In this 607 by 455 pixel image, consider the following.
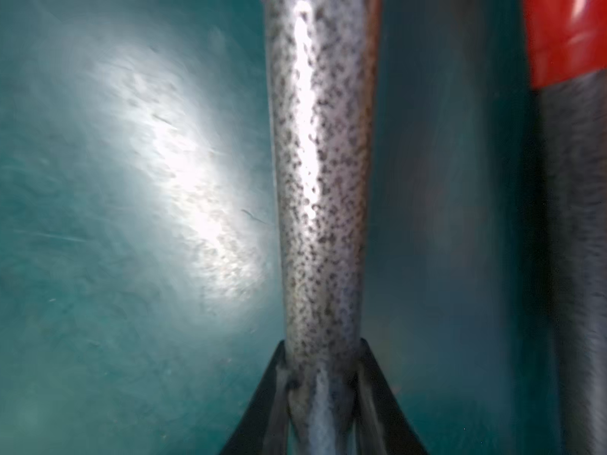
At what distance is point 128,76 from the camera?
103 millimetres

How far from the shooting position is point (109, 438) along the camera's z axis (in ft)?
0.525

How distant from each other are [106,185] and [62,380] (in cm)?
11.2

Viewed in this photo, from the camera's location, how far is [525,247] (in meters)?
0.109

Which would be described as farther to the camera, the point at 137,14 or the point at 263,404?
the point at 137,14

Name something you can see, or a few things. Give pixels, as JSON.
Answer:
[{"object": "speckled grey shaft", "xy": [319, 177]}]

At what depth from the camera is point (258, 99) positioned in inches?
3.98

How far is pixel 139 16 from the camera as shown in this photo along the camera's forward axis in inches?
3.80

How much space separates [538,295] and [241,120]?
0.152m

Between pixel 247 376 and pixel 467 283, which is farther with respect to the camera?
pixel 247 376

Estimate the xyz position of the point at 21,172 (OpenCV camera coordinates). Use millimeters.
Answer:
(-124, -23, 118)

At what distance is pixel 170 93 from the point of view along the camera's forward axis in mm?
103

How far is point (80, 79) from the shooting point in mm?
105

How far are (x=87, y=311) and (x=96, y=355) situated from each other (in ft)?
0.083

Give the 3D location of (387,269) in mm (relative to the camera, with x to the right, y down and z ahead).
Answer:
(39, 18, 117)

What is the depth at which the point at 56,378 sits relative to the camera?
0.150m

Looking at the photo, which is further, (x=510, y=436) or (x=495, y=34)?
(x=510, y=436)

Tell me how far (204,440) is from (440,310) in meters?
0.150
